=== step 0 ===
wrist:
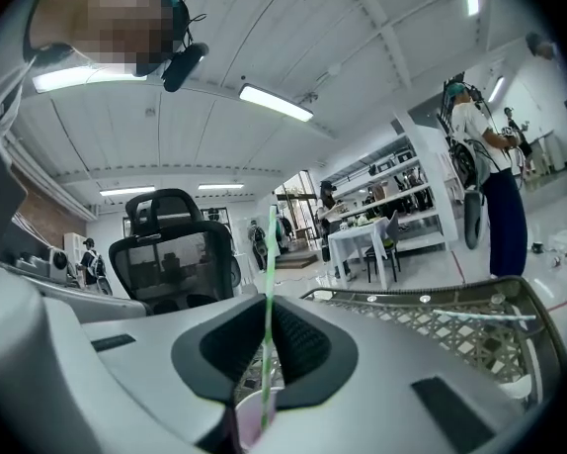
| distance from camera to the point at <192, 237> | 44 cm. |
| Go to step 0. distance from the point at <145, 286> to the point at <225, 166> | 310 cm. |
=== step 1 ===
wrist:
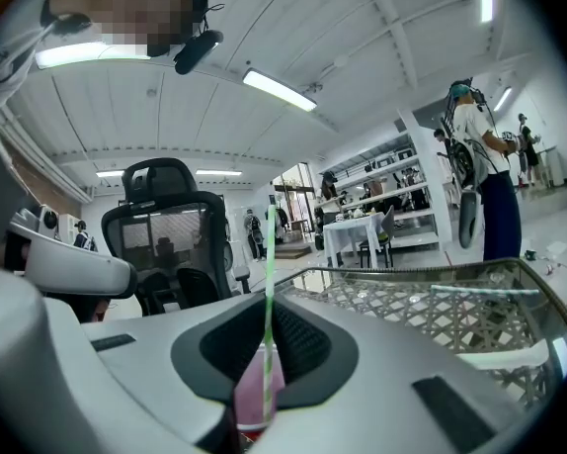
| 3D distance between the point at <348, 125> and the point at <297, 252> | 296 cm. |
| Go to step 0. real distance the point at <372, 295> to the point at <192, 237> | 56 cm. |
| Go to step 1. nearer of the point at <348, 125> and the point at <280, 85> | The point at <280, 85>. |
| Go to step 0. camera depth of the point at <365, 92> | 177 cm. |
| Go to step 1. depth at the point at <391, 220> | 145 cm. |
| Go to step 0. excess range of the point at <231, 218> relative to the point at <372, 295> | 388 cm. |
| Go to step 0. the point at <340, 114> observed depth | 225 cm. |
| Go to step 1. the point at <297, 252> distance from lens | 325 cm. |
